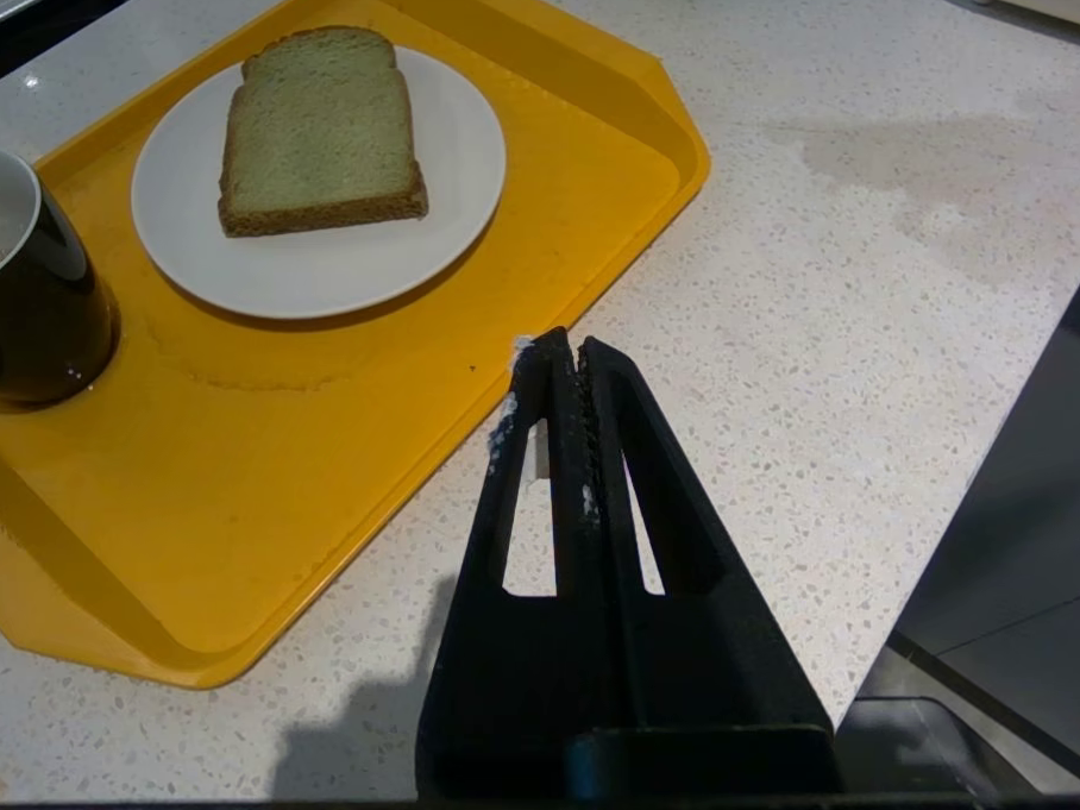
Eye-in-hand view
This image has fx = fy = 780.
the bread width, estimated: 101 mm
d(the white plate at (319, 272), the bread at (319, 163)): 62 mm
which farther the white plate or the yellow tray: the white plate
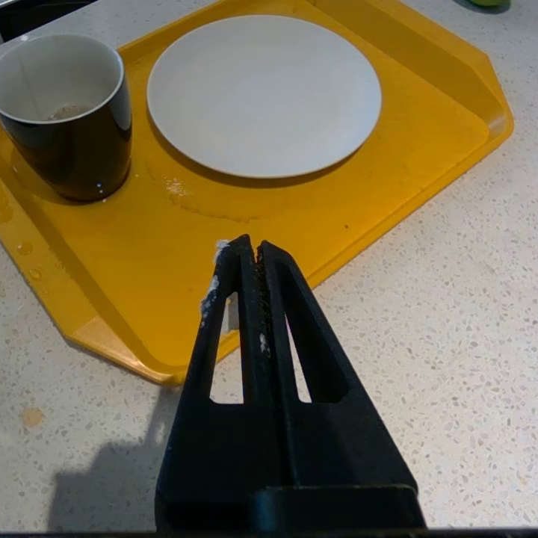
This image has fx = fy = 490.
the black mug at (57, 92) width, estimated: 82 mm
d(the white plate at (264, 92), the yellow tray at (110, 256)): 206 mm
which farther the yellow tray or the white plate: the white plate
